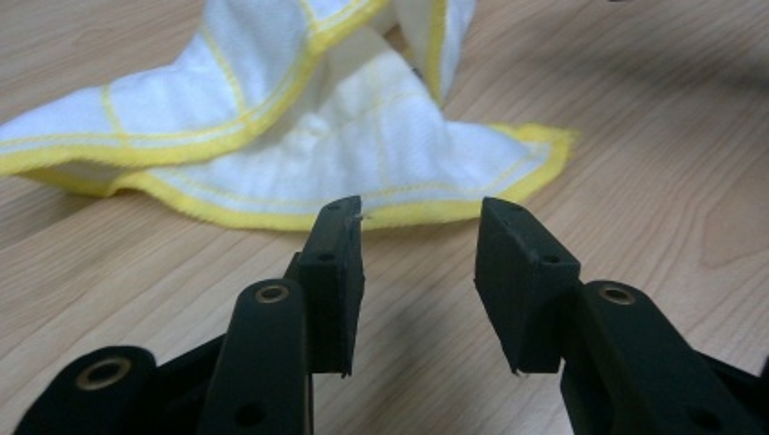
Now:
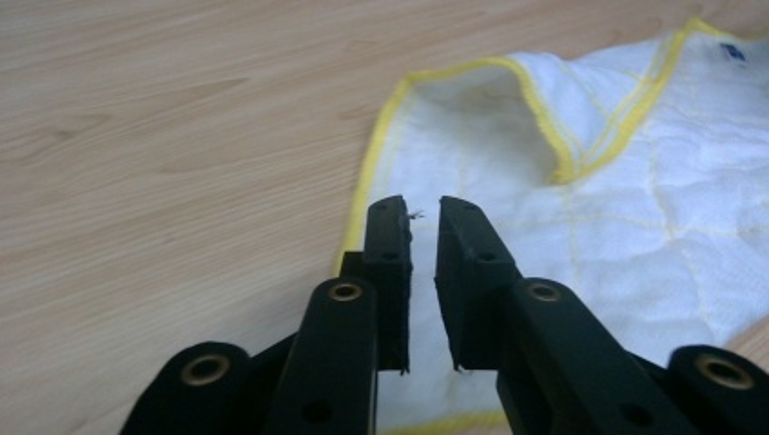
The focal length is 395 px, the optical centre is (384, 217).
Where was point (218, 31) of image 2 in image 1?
out of view
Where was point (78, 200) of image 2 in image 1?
out of view
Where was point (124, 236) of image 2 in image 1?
out of view
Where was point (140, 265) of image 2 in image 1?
out of view
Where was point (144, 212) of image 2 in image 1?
out of view
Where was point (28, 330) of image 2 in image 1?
out of view
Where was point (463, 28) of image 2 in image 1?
out of view
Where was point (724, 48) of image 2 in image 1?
out of view
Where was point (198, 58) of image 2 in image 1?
out of view
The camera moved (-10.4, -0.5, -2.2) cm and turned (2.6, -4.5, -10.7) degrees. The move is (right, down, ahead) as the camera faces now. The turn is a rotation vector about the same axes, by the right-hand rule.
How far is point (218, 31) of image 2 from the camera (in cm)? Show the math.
In image 1: out of view, so can't triangulate
Depth ≈ 25.4 cm
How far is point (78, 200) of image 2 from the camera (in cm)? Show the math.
In image 1: out of view, so can't triangulate
Depth ≈ 17.3 cm
